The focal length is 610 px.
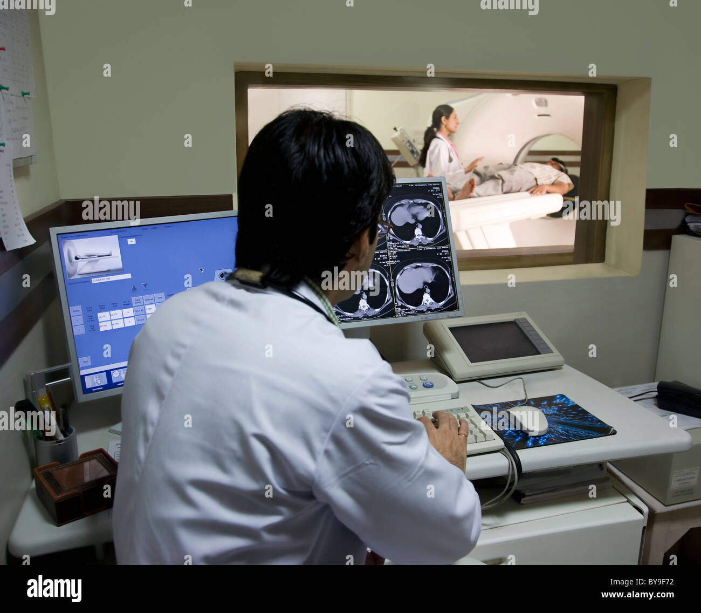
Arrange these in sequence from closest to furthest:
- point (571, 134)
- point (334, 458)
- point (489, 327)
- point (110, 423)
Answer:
point (334, 458) → point (110, 423) → point (489, 327) → point (571, 134)

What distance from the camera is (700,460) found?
176 cm

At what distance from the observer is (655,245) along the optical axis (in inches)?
86.3

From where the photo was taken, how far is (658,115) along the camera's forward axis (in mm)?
2053

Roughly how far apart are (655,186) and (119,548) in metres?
1.98

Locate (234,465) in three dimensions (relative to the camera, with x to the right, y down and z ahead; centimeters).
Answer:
(-15, 21, 81)

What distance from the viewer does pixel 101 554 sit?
1.27 meters

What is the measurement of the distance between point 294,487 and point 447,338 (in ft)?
3.53

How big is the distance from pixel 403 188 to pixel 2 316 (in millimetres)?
1054

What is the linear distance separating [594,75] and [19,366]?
1.88 m

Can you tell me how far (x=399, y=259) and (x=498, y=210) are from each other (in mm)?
767

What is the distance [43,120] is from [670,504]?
2.03 m

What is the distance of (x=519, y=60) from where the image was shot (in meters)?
1.93

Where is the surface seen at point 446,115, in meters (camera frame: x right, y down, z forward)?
(0.35, -0.70, 2.24)

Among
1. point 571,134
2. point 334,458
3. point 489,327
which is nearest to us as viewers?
point 334,458

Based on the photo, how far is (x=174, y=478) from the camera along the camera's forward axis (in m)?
0.82

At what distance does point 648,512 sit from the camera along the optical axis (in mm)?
1690

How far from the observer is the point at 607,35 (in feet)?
6.45

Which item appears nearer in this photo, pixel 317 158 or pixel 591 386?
pixel 317 158

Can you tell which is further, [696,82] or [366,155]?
[696,82]

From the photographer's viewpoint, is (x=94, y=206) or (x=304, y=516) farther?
(x=94, y=206)

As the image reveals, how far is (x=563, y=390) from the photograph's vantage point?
1.72 metres

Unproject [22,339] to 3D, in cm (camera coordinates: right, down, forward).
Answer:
(-70, 7, 131)
